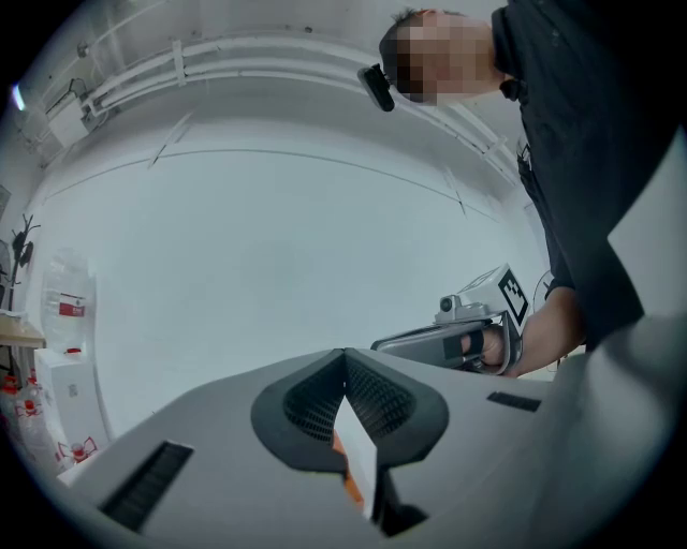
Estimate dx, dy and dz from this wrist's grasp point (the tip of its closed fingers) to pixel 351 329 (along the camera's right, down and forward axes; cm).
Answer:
(2.9, 19.5, 56.6)

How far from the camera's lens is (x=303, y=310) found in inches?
25.40

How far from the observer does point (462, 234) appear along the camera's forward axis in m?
1.110

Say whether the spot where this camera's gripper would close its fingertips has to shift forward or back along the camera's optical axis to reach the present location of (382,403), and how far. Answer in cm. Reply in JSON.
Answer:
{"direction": "back", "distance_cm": 4.3}

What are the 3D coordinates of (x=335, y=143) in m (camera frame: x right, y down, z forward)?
(-0.055, -0.946, 0.996)

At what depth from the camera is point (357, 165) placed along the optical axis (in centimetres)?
97.3

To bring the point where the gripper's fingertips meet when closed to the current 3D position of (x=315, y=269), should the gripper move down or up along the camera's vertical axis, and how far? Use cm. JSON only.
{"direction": "up", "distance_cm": 6.5}

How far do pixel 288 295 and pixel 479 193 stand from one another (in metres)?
2.311

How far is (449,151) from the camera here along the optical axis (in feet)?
5.130

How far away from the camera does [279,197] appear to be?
0.751m

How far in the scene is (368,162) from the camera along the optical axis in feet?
3.340

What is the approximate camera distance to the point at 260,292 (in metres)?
0.617

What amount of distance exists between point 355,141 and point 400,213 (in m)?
0.731

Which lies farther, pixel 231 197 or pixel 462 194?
pixel 462 194

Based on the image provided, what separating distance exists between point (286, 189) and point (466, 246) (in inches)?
52.32

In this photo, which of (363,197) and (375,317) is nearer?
(375,317)

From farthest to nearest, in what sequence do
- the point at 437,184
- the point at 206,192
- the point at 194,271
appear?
1. the point at 437,184
2. the point at 206,192
3. the point at 194,271

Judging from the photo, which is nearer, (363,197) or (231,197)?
(231,197)

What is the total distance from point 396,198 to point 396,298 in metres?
0.655

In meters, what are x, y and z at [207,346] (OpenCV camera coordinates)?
(-0.538, 0.298, 0.500)

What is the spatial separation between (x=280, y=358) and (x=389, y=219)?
2.959ft

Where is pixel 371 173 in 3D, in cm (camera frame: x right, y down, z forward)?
(19.6, -67.5, 98.9)

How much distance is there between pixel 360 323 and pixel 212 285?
65.5cm

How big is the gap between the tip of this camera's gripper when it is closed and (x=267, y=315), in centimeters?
59.3

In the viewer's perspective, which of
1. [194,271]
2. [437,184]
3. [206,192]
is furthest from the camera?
[437,184]

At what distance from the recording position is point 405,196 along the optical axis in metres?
1.017

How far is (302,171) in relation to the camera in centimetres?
83.4
